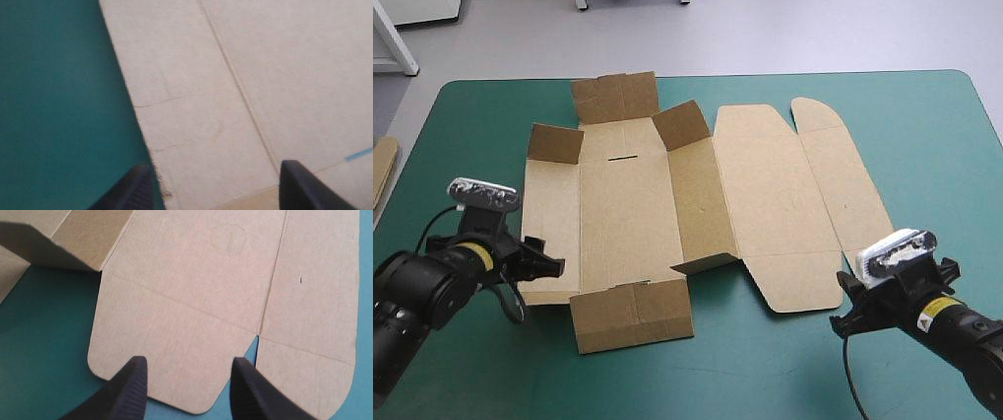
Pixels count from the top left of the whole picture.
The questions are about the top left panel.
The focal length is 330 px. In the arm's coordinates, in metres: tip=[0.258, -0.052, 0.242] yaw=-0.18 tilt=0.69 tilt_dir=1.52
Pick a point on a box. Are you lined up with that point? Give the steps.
Box: pixel (269, 54)
Spot straight below the gripper: (237, 198)
Offset right in the image ~ 0.037 m
Offset up in the image ~ 0.134 m
Image right, in the arm's axes = (cos(yaw), sin(yaw)) = (cos(-0.18), sin(-0.18)) = (0.984, -0.179)
Image up, in the arm's axes = (-sin(yaw), cos(yaw)) = (0.179, 0.984)
Move = offset right * image right + offset up * image up = 0.037 * (0.984, -0.179) + 0.134 * (0.179, 0.984) = (0.060, 0.125) m
New position = tip + move = (0.258, -0.052) + (0.060, 0.125) = (0.318, 0.073) m
Distance to move = sqrt(0.060**2 + 0.125**2) = 0.139 m
Lined up (within 0.02 m)? 0.139 >= 0.02, so no
